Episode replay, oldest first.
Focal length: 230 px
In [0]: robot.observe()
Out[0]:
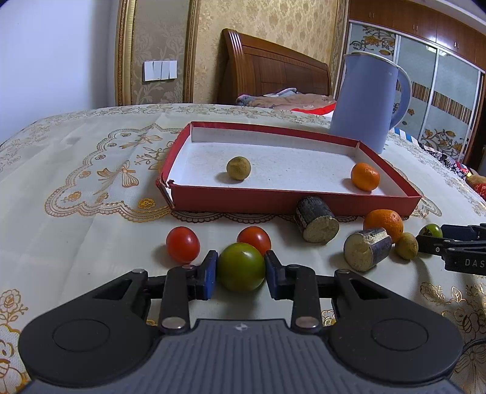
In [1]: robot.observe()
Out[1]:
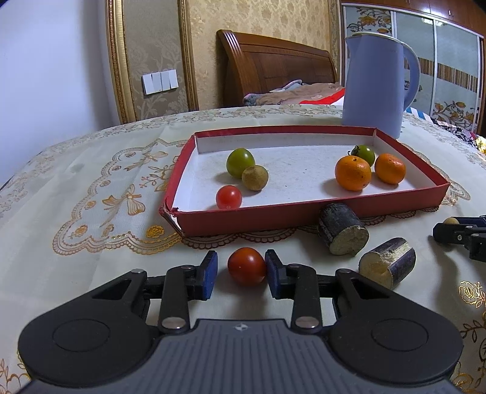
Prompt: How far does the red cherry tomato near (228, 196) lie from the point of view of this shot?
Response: about 20.6 cm

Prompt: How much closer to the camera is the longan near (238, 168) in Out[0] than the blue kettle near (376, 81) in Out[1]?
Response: 9.6 cm

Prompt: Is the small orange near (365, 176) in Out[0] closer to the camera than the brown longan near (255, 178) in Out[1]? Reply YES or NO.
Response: NO

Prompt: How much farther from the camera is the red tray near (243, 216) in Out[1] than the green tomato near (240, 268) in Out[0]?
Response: 4.8 cm

